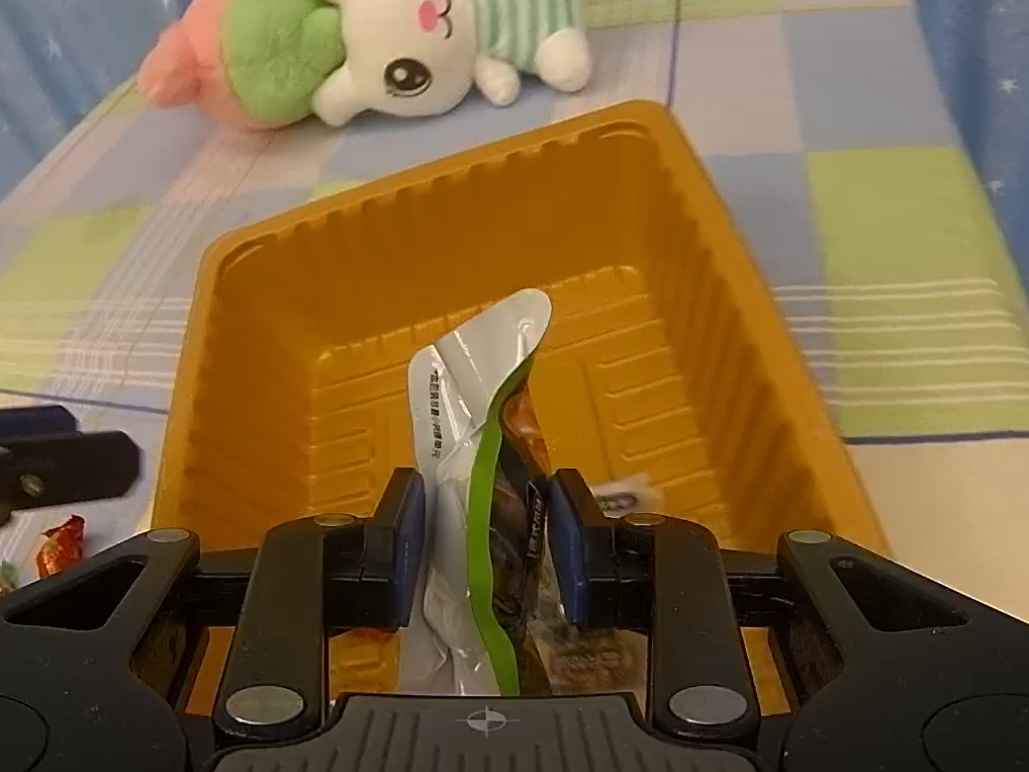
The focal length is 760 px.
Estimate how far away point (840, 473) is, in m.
0.17
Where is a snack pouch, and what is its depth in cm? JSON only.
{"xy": [478, 443], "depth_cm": 12.6}
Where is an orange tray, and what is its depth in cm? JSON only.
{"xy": [669, 370], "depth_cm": 29.2}
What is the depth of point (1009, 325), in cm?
25.3
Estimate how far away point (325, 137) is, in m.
0.52
